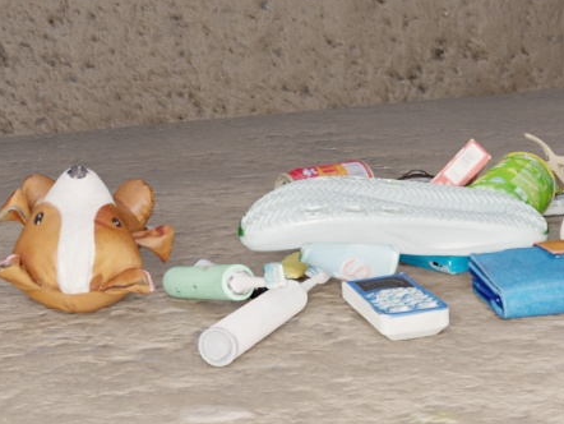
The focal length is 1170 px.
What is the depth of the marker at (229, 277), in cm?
97.0
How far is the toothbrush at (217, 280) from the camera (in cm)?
85.7
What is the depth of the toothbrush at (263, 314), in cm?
84.6
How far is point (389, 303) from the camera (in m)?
0.816
